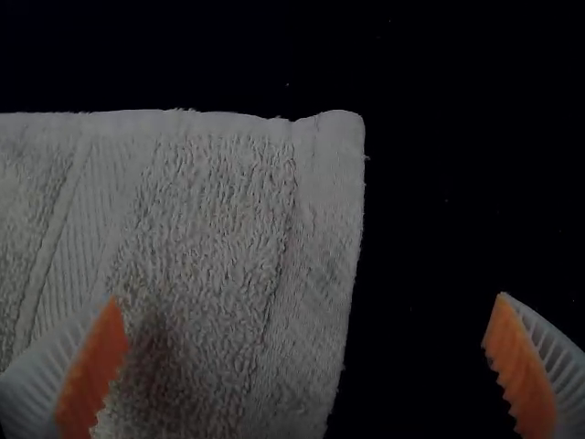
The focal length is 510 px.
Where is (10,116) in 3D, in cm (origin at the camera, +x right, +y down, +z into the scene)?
(-10.8, -4.2, 15.5)

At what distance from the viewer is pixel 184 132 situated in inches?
5.57

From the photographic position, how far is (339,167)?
0.130 meters

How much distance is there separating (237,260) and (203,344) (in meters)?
0.023

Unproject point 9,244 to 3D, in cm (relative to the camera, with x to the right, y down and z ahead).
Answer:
(-9.0, 0.5, 13.3)

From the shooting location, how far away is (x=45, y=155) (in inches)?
5.68

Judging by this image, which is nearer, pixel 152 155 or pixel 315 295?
pixel 315 295

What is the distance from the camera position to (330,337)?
11.5cm

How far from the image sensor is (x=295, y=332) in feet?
0.381

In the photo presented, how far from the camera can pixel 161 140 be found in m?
0.141

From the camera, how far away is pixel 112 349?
0.112m

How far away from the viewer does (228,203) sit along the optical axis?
0.429ft

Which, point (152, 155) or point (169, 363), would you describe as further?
point (152, 155)

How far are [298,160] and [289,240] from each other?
0.88 inches

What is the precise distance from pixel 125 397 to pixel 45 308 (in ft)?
0.116

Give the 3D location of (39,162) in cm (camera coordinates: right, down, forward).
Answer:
(-8.5, -2.2, 14.3)

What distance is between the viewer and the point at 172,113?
145 millimetres

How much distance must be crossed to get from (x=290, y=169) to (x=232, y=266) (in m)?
0.030

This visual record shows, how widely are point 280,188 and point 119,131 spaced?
56mm
